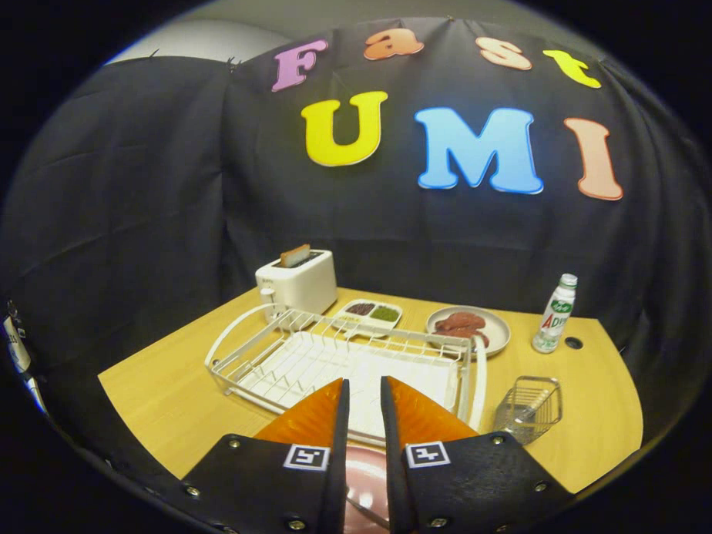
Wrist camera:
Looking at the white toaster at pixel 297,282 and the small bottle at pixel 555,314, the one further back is the white toaster.
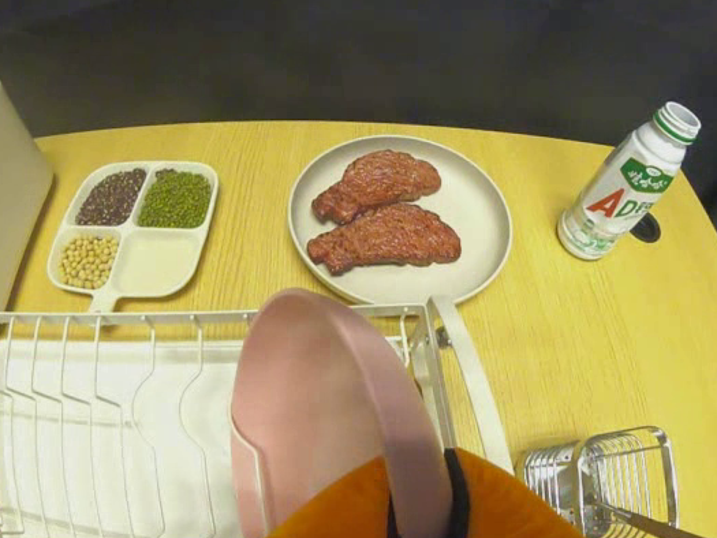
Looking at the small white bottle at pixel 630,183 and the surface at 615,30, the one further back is the surface at 615,30.
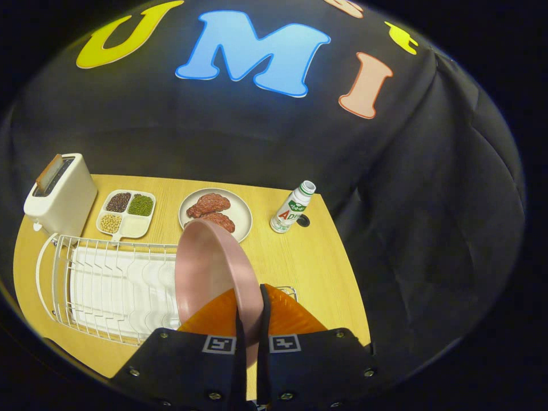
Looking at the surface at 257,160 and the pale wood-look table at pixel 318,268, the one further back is the surface at 257,160.
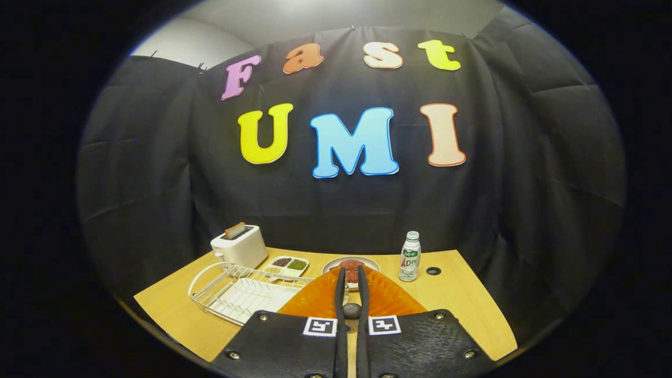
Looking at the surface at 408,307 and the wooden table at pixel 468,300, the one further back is the wooden table at pixel 468,300.
